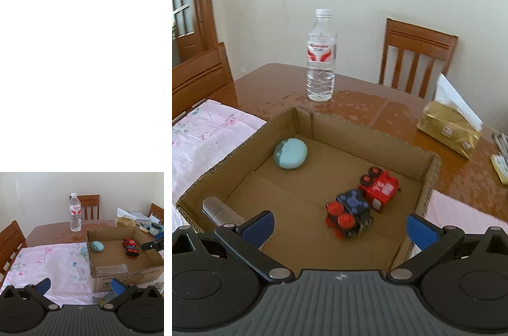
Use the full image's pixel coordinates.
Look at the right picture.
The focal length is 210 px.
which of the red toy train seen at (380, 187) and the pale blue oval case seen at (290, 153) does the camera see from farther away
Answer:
the pale blue oval case
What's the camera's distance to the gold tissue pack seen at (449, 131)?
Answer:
36.2 centimeters
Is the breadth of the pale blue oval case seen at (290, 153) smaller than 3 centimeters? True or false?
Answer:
false
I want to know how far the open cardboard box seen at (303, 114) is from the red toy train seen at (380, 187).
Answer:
17.5 centimeters
